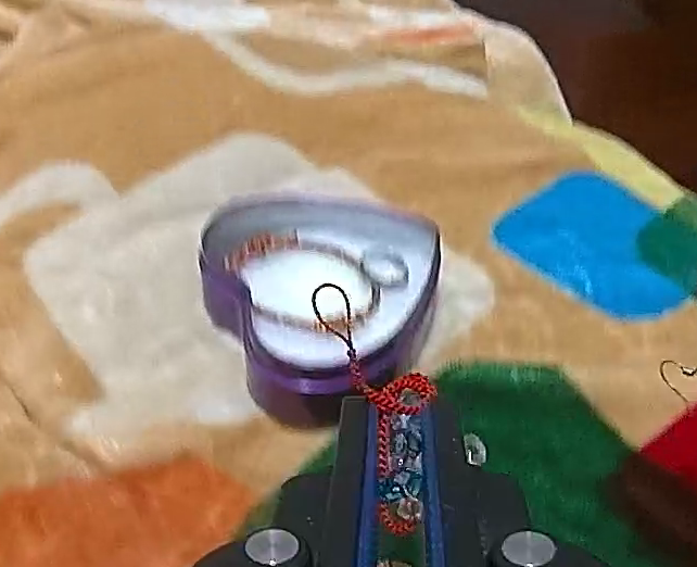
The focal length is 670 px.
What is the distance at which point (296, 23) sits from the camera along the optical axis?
593 mm

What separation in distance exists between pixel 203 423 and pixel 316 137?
18.3 centimetres

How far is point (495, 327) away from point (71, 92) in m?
0.26

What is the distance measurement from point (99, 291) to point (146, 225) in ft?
0.15

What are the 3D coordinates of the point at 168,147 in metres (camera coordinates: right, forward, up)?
(-0.094, 0.333, 0.069)

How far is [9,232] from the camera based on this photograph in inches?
11.47

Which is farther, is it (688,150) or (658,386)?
(688,150)

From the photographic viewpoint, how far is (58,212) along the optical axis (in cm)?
30.2

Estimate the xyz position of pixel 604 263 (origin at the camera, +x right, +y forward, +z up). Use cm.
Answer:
(12.8, 31.8, 0.9)

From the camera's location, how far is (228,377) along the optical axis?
259 mm

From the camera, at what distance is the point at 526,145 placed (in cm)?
37.4

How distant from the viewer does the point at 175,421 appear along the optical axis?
9.44 inches

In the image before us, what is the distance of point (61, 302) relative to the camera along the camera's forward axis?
269 mm

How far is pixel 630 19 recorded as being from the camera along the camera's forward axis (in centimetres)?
192.4

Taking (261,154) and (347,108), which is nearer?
(261,154)

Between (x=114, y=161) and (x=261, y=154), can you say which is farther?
(x=261, y=154)

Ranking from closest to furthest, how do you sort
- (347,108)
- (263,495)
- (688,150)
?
(263,495)
(347,108)
(688,150)

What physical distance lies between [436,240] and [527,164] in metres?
0.12

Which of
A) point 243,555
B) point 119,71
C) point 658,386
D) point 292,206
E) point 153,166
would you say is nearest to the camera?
point 243,555

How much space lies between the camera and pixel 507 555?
7.7cm

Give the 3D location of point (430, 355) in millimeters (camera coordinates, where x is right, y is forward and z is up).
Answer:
(33, 272, -30)

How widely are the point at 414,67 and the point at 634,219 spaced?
0.725 ft

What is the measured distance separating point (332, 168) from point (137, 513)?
8.18 inches
